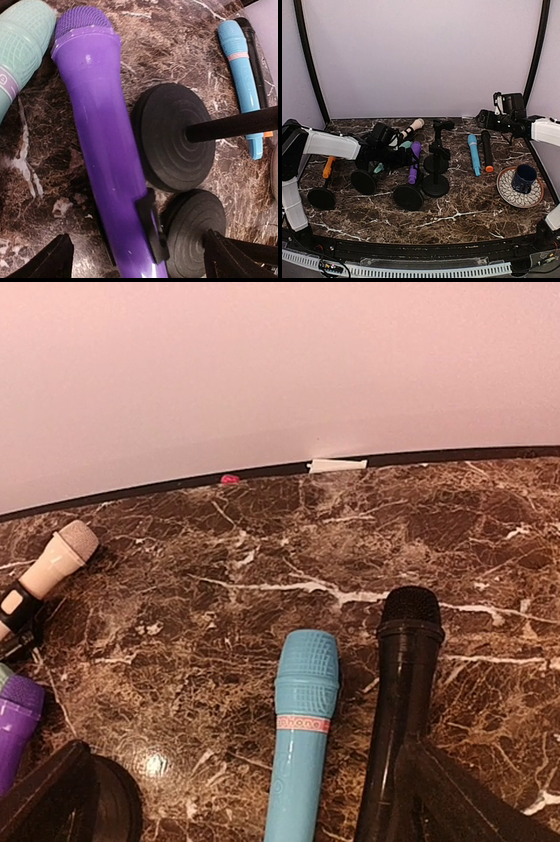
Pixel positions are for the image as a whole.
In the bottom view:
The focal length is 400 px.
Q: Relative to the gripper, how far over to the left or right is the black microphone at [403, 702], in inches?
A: Right: 3.9 inches
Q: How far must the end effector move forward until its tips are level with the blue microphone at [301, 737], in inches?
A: 4.2 inches
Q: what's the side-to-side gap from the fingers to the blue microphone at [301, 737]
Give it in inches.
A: Right: 1.4 inches
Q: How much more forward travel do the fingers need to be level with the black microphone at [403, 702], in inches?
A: 4.3 inches
